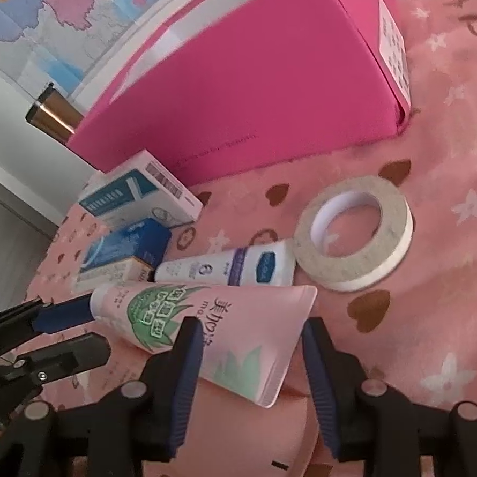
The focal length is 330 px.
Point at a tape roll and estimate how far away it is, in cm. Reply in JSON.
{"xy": [363, 268], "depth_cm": 13.1}
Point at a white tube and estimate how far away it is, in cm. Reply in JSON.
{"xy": [267, 263], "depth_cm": 16.7}
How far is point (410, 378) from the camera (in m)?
0.100
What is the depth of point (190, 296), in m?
0.150
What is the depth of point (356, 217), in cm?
15.8
